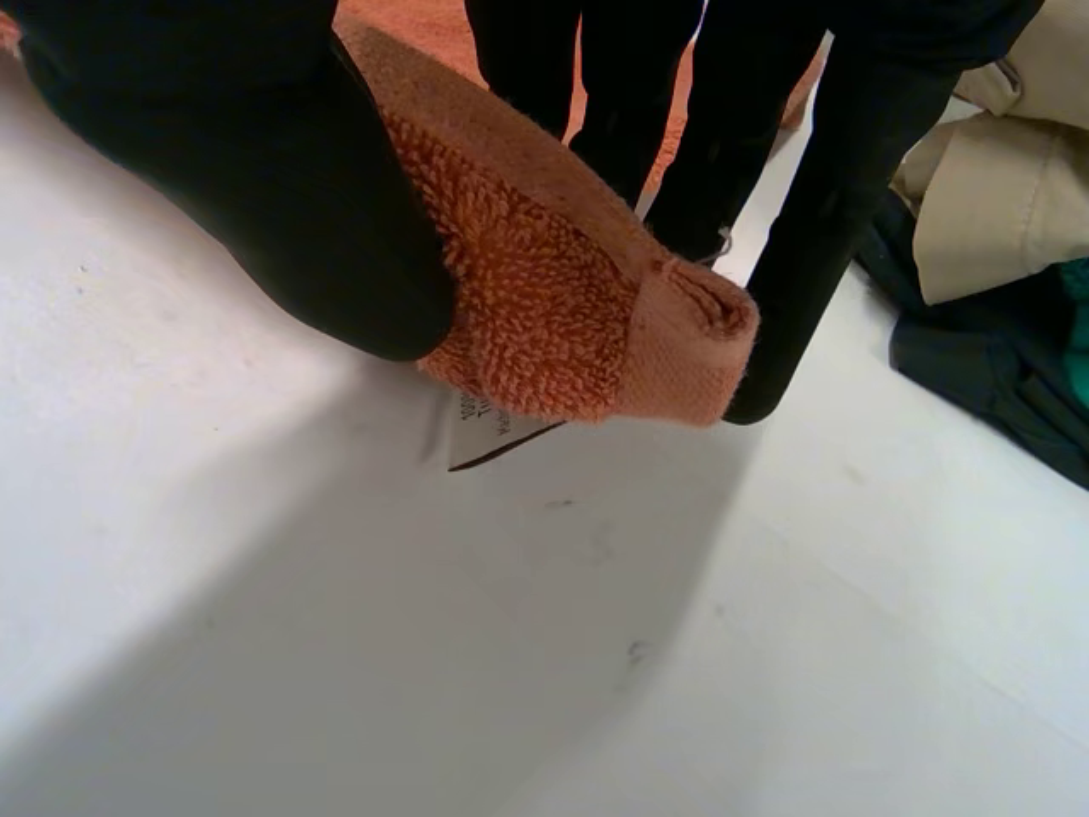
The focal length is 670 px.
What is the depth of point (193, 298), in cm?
15.2
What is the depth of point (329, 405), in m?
0.145
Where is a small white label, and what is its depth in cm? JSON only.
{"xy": [496, 431], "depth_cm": 15.6}
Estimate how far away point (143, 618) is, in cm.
10.6
